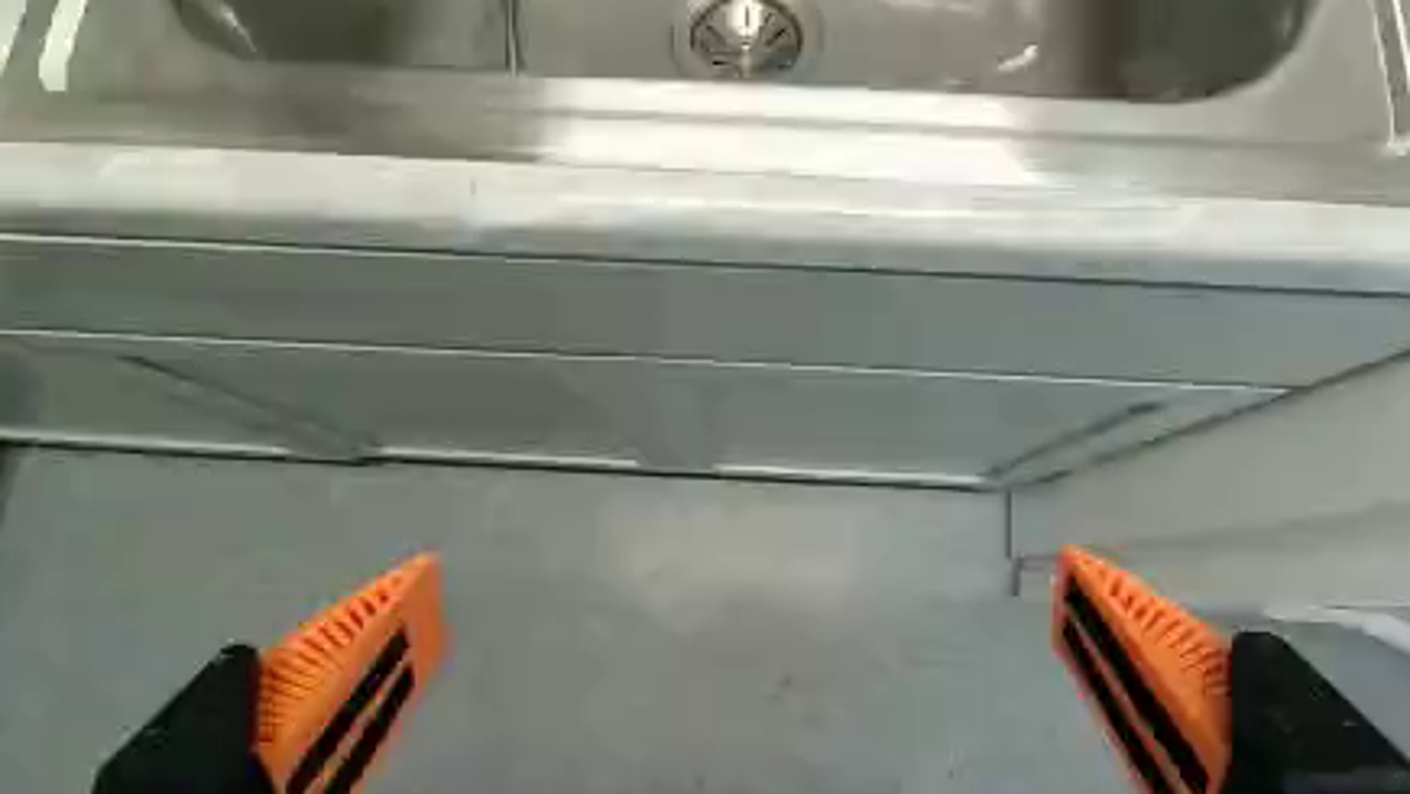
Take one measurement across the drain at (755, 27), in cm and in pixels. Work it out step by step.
Real span ≈ 9.4 cm
Endpoints: (682, 27), (805, 27)
Apparent span = 805 - 682 = 123 px
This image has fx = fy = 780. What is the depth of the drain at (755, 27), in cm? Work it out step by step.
Distance from the camera = focal length × real span / apparent span = 780 × 9.4 / 123 = 59.6 cm
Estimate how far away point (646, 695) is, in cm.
108.0
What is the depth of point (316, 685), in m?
0.13
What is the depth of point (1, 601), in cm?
110.4
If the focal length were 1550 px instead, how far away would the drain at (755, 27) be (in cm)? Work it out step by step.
Distance from the camera = focal length × real span / apparent span = 1550 × 9.4 / 123 = 118.5 cm
